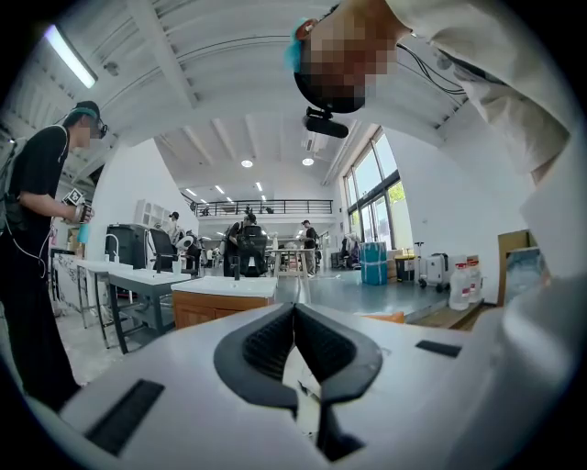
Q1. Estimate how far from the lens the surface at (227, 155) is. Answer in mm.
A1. 5898 millimeters.

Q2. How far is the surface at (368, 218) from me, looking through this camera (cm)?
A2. 484.5 centimeters.

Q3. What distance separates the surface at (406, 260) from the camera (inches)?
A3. 93.4 inches.

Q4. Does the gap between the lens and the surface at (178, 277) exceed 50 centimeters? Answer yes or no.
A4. Yes.

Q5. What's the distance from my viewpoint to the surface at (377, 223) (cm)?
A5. 431.5 centimeters.

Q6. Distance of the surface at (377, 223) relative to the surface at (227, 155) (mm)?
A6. 7281 millimeters.

